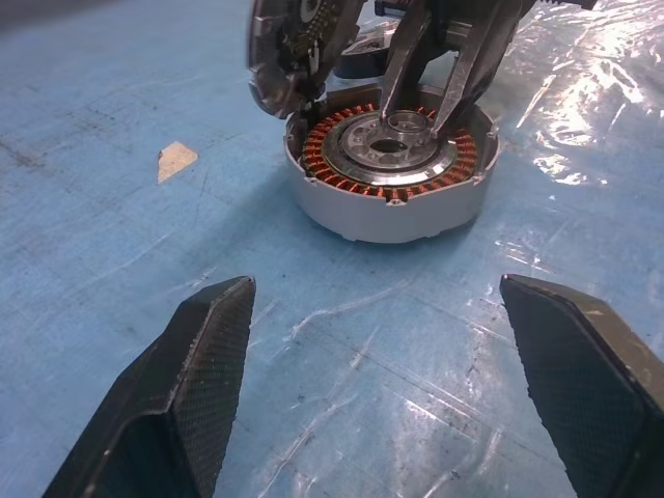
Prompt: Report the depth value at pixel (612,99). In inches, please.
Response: 10.3

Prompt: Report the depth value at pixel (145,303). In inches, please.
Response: 6.4

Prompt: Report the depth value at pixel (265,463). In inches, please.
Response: 4.9

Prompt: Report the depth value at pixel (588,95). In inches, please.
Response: 10.5

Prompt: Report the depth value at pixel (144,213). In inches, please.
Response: 7.8

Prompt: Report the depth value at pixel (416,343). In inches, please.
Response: 5.9

